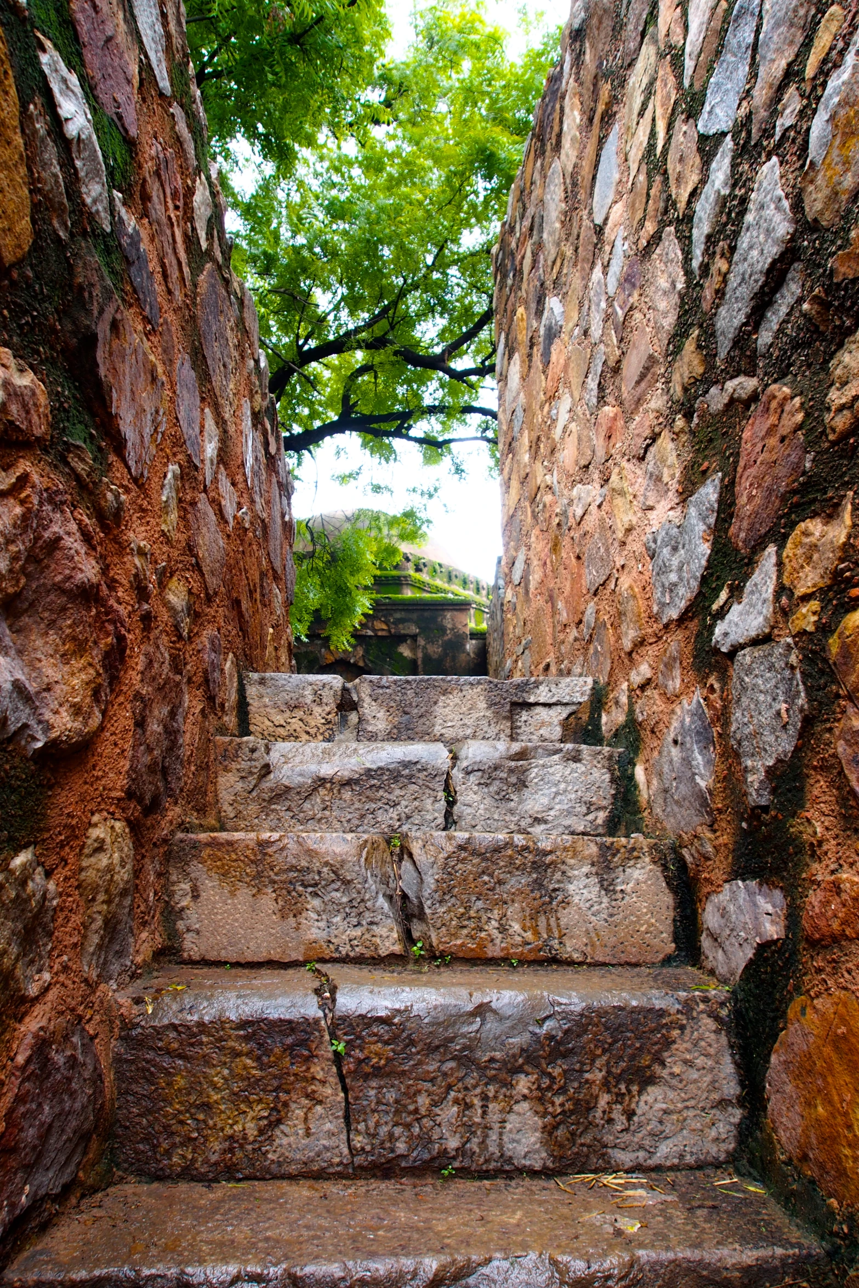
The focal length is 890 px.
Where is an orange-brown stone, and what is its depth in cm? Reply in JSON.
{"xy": [767, 464], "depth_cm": 144.1}
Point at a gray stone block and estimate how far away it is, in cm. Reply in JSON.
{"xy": [537, 1066], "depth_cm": 144.2}
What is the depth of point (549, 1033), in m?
1.45
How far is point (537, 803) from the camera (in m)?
2.01
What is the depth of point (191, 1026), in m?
1.41
